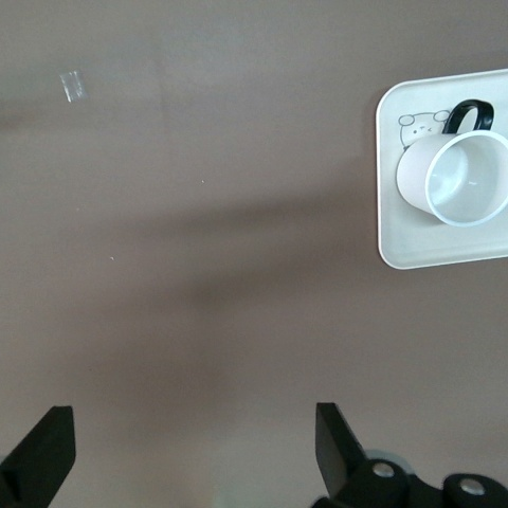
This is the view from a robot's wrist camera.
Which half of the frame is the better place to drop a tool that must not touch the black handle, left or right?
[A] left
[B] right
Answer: A
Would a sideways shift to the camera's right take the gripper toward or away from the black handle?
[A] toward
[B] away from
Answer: A
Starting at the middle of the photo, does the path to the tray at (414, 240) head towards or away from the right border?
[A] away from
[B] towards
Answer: B
